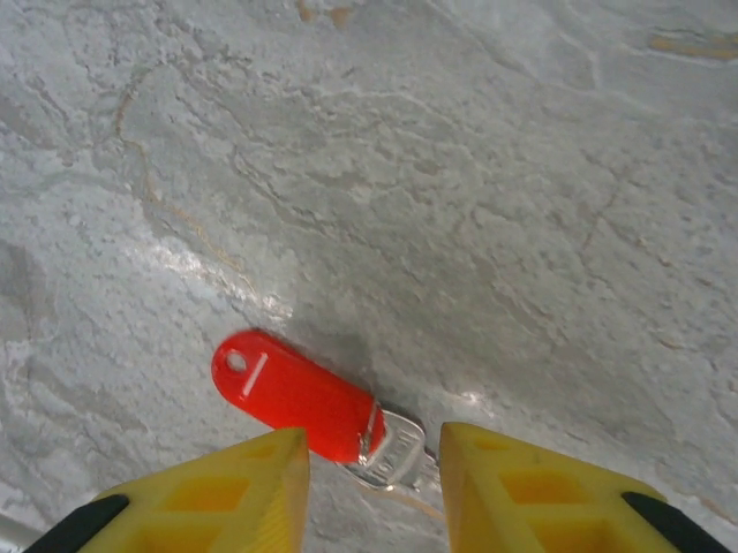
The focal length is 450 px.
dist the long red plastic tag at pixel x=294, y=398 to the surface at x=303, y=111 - 70 millimeters
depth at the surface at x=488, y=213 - 104 millimeters
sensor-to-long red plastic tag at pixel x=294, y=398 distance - 114 millimeters
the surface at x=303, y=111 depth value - 102 millimeters
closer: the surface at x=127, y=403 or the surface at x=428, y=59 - the surface at x=428, y=59
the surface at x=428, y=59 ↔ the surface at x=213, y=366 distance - 92 millimeters
